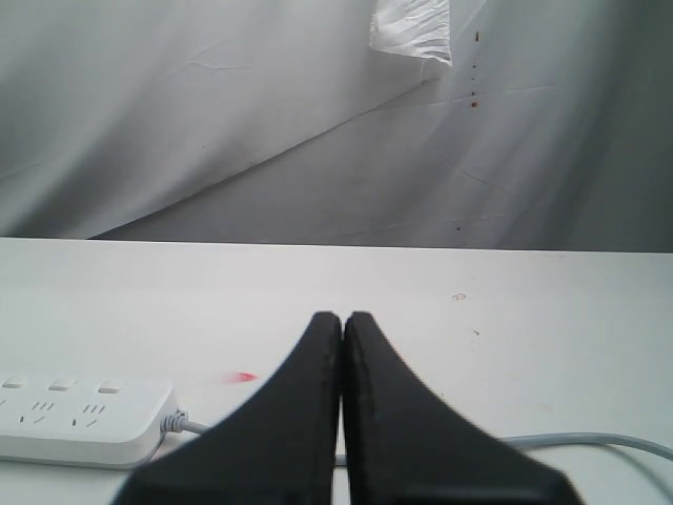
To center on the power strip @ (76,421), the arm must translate left.
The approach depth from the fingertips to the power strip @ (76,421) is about 21.4 cm.
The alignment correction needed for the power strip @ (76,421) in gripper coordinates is 19.0 cm left and 19.4 cm down.
